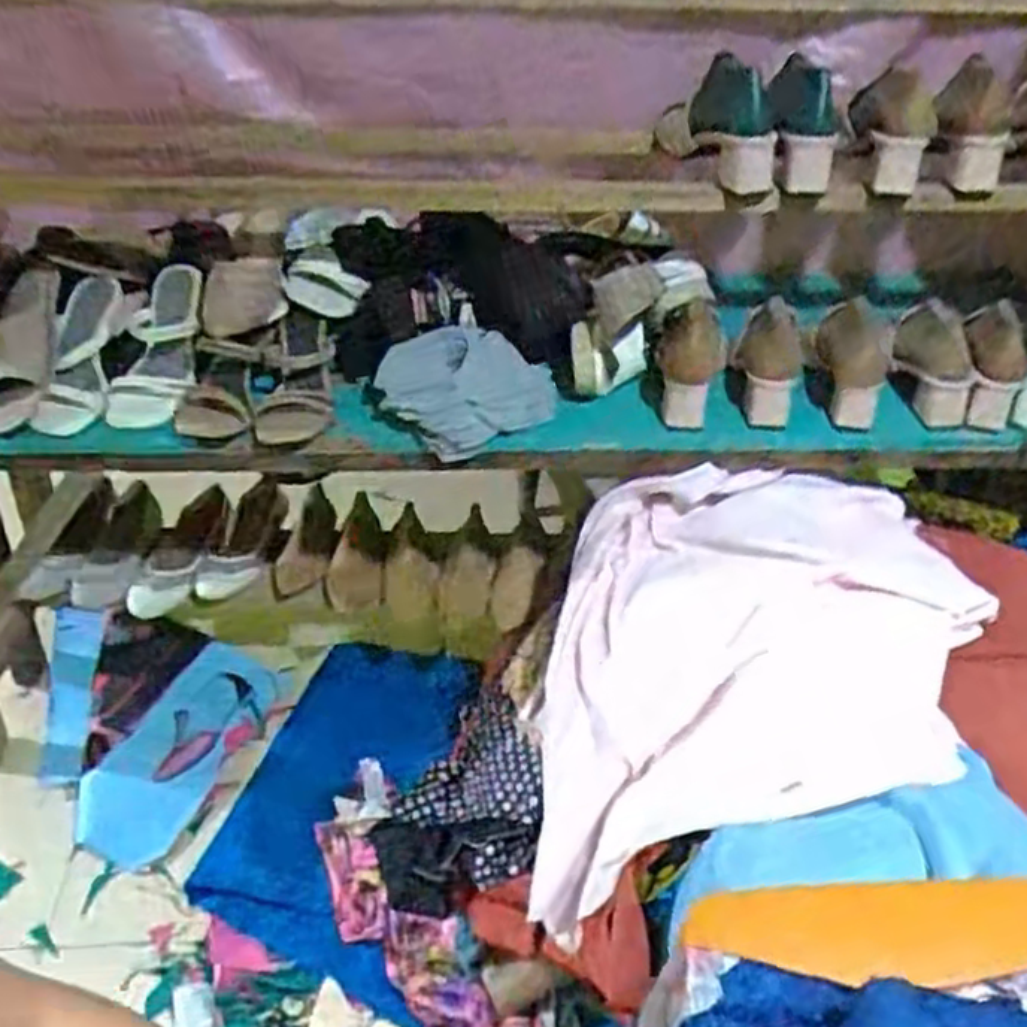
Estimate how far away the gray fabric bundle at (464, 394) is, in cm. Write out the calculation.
Edge pixels: (381, 411), (516, 349)
Actual span ≈ 17.3 cm
Apparent span = sqrt((516 - 381)^2 + (411 - 349)^2) = 149 px
Focal length ≈ 1010 px
Distance from the camera = focal length * actual span / apparent span = 1010 * 17.3 / 149 = 117.3 cm
